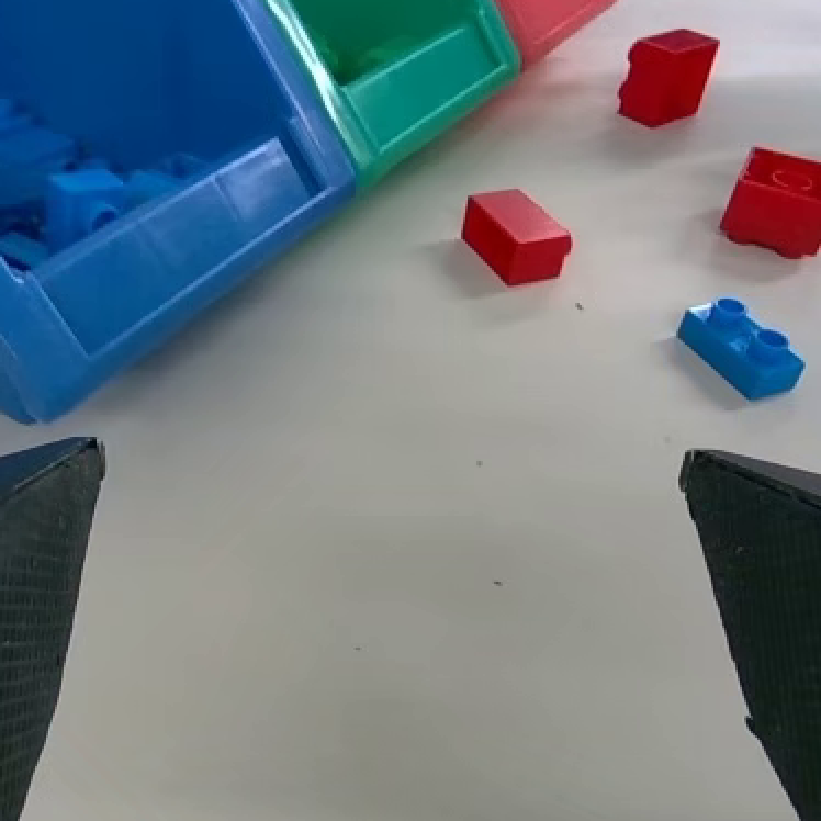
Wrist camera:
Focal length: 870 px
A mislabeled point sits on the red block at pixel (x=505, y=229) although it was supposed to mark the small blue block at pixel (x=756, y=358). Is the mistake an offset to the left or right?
Left
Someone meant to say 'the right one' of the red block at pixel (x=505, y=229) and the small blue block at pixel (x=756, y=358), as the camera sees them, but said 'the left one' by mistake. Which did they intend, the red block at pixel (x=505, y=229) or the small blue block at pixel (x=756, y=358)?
The small blue block
